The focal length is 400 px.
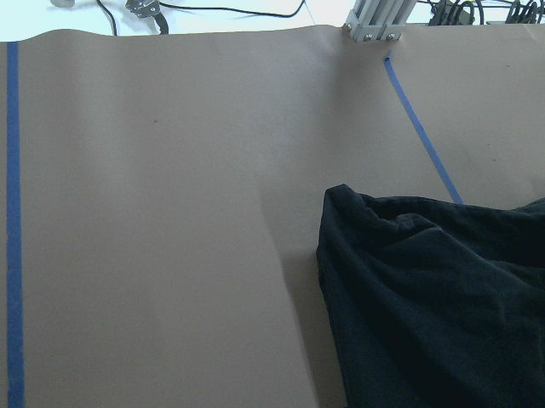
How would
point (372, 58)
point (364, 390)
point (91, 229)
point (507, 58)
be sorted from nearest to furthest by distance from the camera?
1. point (364, 390)
2. point (91, 229)
3. point (372, 58)
4. point (507, 58)

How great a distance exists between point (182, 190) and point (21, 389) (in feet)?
0.60

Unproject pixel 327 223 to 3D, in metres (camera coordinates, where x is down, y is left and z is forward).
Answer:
(0.015, -0.047, 0.341)

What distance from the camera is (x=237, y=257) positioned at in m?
0.33

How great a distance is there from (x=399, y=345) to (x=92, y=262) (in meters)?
0.24

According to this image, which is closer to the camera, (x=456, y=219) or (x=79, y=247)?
(x=79, y=247)

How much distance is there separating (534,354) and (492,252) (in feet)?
0.32

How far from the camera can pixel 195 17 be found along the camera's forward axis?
0.61 meters

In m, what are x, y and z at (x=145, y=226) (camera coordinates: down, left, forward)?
(0.017, 0.105, 0.326)

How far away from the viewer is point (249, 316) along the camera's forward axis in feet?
1.01

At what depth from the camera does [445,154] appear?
42.9 cm

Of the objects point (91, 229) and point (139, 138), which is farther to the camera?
point (139, 138)

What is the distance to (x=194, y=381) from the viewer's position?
0.919ft

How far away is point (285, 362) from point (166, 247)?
129 mm

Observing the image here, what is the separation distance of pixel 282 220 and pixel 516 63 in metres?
0.42

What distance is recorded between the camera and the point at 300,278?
12.99 inches

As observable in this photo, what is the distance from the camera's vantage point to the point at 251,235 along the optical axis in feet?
1.11

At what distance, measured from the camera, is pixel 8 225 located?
1.002ft

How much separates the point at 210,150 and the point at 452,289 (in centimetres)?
23.9

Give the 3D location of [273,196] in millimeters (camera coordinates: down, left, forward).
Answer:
(-9, -1, 362)

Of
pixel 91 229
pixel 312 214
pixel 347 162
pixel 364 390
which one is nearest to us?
pixel 364 390

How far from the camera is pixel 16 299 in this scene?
28.2 cm

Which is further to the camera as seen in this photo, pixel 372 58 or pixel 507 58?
pixel 507 58
